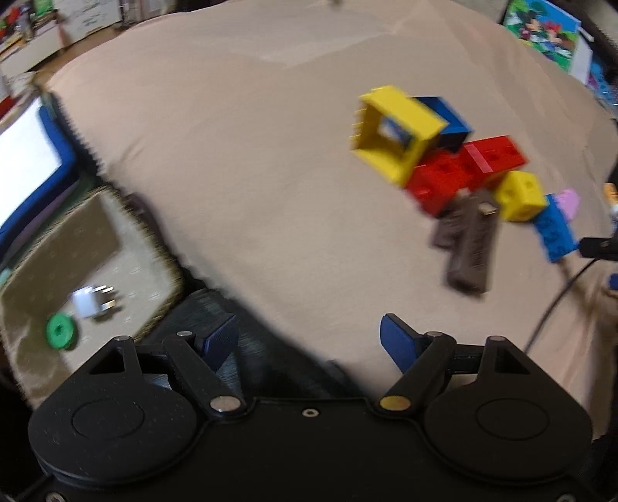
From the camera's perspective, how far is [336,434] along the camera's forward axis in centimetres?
5.1

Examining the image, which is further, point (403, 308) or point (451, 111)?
point (451, 111)

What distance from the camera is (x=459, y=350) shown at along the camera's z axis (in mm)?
85

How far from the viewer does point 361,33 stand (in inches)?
15.81

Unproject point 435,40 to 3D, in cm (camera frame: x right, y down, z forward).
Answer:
(24.4, -41.4, 41.2)

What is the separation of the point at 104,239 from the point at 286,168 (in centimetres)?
26.0

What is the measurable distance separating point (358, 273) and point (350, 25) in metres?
0.513

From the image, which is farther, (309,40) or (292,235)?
(309,40)

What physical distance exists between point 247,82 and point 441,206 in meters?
0.253

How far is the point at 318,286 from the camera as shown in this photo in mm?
200

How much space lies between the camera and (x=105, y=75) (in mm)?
321

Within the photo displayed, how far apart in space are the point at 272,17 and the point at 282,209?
0.529 metres

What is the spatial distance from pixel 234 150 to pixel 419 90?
0.246 metres

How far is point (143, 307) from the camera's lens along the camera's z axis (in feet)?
0.990

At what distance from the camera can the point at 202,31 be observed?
407mm

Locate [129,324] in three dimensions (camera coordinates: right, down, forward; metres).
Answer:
(-0.219, 0.087, 0.289)

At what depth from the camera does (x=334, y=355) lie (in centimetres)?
18.3

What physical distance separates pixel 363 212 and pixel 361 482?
0.198 meters

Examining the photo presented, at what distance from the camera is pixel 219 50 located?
34.3 centimetres

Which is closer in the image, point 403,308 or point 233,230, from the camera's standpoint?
point 403,308

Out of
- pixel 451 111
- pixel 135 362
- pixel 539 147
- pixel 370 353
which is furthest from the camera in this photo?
pixel 539 147

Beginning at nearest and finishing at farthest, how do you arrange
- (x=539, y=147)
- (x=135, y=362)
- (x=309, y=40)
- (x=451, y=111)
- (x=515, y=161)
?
(x=135, y=362) → (x=515, y=161) → (x=451, y=111) → (x=539, y=147) → (x=309, y=40)

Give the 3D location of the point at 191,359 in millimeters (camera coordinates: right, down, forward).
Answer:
(-36, 33, 78)
